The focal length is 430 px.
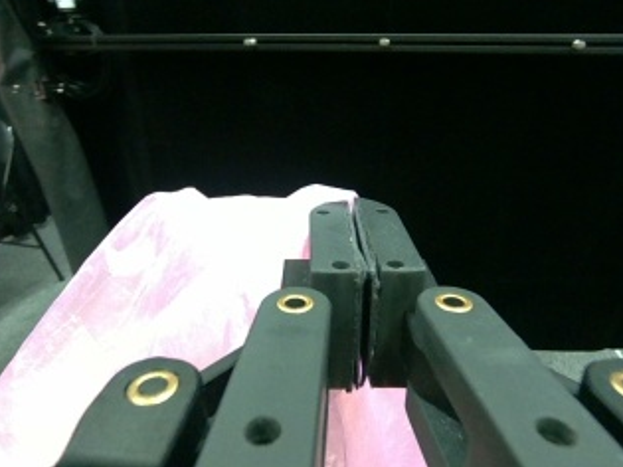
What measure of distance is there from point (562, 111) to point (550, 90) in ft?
0.204

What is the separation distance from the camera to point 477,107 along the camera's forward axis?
41.56 inches

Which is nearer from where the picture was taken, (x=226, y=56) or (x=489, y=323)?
(x=489, y=323)

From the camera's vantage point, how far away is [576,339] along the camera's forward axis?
1283 millimetres

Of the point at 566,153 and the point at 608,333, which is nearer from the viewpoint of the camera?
the point at 566,153

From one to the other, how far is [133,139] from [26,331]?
0.964 meters

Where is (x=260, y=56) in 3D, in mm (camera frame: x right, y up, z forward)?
(-135, 463, 1120)

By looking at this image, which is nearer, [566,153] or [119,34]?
[566,153]

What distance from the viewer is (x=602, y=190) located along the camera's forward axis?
108.4 cm

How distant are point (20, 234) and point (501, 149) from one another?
7.987ft

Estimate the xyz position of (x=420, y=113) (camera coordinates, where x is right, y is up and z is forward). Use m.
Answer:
(0.278, 0.306, 1.092)

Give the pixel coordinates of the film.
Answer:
(192, 281)

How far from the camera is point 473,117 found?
3.503 ft

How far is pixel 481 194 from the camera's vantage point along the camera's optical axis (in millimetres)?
1154

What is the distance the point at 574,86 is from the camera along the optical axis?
98.9cm

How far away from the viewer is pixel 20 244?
7.557 feet

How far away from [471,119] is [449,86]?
4.02 inches

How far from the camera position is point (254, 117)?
3.959ft
